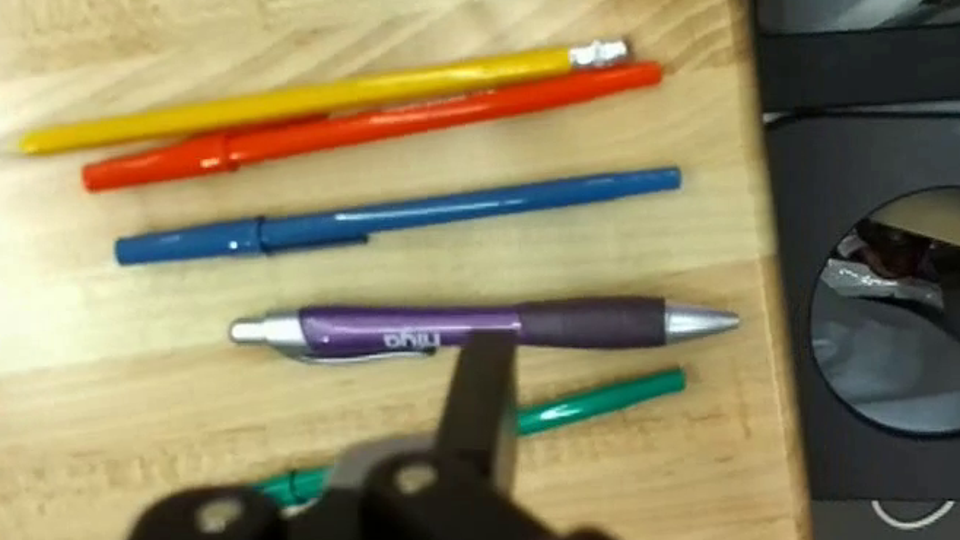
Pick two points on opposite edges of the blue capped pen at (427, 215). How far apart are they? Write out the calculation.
True size ≈ 15.2 cm
Opposite edges: (116, 254), (680, 184)
Apparent size = √((680 − 116)² + (254 − 184)²) = 568 px
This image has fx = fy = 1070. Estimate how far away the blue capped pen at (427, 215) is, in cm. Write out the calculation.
Depth = focal length × true size ÷ apparent size = 1070 × 15.2 ÷ 568 = 28.6 cm
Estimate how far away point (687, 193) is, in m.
0.289
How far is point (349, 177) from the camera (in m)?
0.289
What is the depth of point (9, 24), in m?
0.278
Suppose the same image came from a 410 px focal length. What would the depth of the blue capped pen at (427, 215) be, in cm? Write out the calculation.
Depth = focal length × true size ÷ apparent size = 410 × 15.2 ÷ 568 = 11.0 cm
